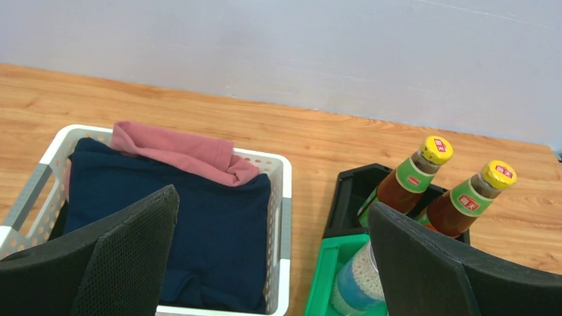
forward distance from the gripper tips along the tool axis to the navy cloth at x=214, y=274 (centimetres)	6.0
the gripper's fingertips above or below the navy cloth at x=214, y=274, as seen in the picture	above
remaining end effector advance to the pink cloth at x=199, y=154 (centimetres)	19.8
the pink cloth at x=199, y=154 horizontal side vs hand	left
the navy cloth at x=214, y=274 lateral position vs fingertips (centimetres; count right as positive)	-6.9
